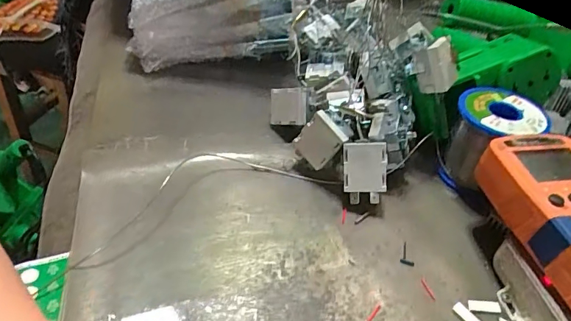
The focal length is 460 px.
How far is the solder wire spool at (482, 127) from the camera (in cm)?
36.3
